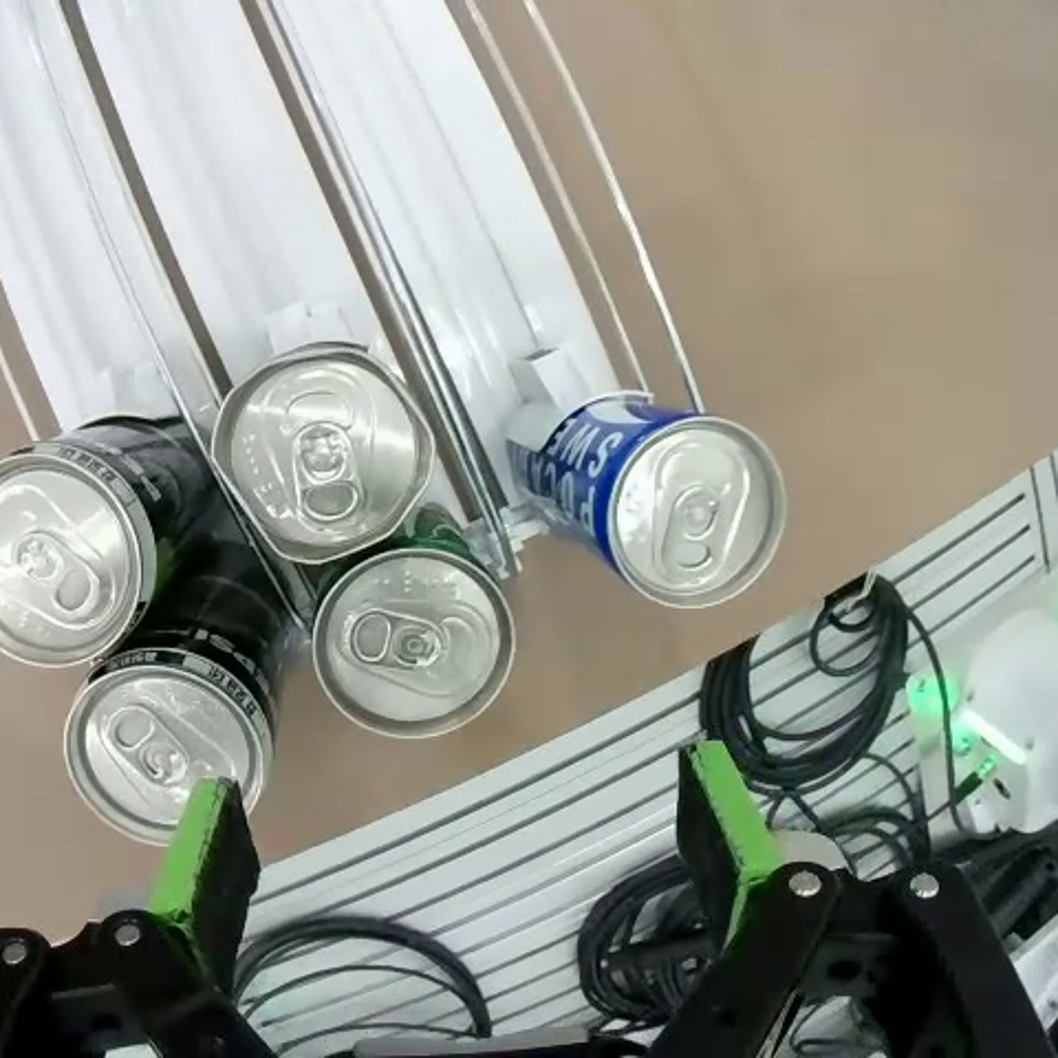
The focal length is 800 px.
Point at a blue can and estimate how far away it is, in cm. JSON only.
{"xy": [673, 501], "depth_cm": 20.2}
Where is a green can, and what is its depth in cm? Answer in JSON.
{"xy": [415, 642], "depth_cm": 19.8}
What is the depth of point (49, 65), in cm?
26.0
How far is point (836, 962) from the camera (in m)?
0.09
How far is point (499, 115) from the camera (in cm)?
29.8
